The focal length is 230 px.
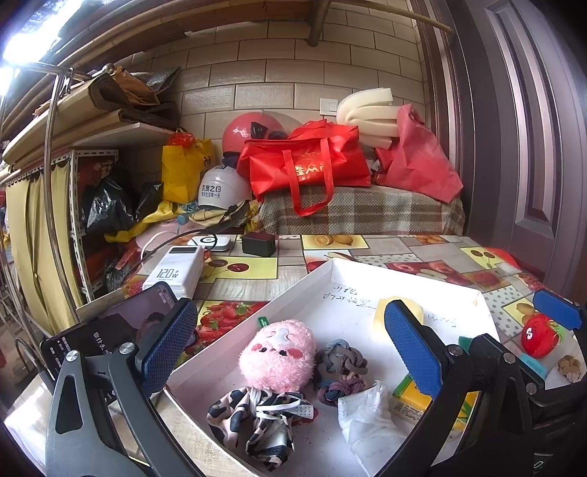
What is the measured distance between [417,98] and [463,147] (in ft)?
1.385

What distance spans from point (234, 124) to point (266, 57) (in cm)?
45.6

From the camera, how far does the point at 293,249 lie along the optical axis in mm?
505

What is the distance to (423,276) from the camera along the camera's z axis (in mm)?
370

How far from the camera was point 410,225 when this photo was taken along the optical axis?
2.192 ft

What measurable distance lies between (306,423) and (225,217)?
2.209 feet

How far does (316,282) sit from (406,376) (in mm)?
189

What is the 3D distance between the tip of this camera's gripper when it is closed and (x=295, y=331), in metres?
0.067

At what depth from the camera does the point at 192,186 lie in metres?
0.763

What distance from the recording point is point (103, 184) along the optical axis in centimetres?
65.9

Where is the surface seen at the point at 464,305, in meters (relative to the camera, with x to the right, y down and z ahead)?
(0.246, 0.092, 0.240)

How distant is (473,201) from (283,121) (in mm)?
797

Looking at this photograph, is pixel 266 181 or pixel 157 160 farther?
pixel 157 160

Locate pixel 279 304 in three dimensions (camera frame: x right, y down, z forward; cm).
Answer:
(-1.2, 7.1, 24.3)

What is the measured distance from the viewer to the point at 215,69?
2.685 feet

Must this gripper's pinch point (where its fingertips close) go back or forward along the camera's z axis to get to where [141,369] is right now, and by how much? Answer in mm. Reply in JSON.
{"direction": "back", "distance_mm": 75}

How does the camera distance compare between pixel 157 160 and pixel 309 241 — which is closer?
pixel 309 241

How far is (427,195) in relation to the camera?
634 mm

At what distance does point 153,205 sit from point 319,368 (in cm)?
81.4

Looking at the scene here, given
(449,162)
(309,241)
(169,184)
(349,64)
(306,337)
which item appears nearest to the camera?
(306,337)

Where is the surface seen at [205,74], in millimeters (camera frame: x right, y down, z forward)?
(-411, -806, 823)

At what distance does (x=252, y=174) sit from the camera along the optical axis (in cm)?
66.7

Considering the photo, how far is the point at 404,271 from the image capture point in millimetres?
394

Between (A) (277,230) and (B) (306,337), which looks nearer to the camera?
(B) (306,337)

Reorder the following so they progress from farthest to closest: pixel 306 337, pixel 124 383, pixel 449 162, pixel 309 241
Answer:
1. pixel 449 162
2. pixel 309 241
3. pixel 306 337
4. pixel 124 383

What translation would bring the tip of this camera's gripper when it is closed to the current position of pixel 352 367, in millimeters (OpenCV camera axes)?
(48, 63, 19)

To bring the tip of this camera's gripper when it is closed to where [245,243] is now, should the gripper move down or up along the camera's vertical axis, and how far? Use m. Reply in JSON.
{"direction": "up", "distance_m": 0.028}
